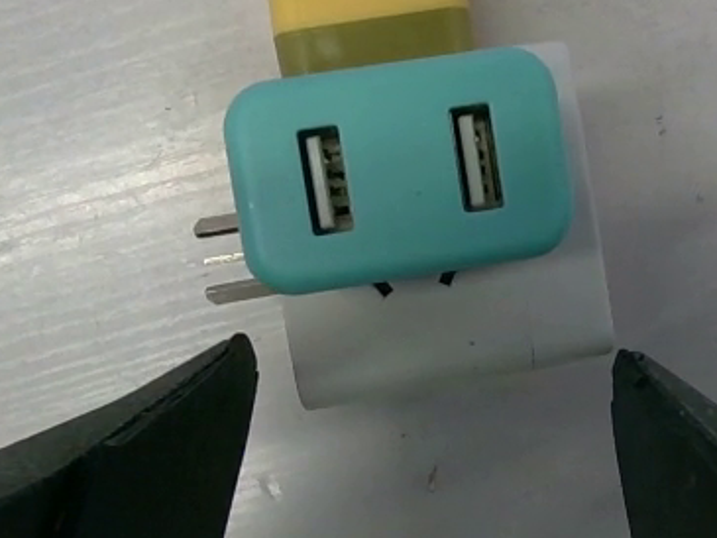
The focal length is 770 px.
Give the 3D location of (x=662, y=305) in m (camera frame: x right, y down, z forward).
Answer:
(0.079, 0.010, 0.192)

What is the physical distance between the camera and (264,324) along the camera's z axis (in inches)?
7.84

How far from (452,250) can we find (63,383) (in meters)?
0.140

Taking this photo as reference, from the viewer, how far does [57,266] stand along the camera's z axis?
20.1 centimetres

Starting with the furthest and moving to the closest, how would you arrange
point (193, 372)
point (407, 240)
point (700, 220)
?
point (700, 220) > point (193, 372) > point (407, 240)

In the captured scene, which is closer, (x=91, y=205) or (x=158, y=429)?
(x=158, y=429)

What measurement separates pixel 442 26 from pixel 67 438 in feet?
0.351

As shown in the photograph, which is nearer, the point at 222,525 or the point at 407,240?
the point at 407,240

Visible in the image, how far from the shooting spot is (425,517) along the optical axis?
199mm

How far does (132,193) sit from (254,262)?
0.113 metres

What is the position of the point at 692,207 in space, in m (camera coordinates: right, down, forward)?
(0.087, -0.016, 0.190)

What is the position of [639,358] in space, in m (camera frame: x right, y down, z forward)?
(0.051, 0.016, 0.133)

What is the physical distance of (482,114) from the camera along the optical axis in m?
0.095

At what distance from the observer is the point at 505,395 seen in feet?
0.644

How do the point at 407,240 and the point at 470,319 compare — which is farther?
the point at 470,319

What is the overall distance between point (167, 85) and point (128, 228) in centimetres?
3.7

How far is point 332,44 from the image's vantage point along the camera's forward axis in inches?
6.31

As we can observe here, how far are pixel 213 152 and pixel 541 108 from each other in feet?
0.392

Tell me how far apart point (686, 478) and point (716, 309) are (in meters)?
0.111

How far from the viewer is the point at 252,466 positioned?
201 millimetres

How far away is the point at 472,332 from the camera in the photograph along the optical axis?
13.7cm

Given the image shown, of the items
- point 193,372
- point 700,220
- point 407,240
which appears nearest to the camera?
point 407,240

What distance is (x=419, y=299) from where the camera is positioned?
138mm
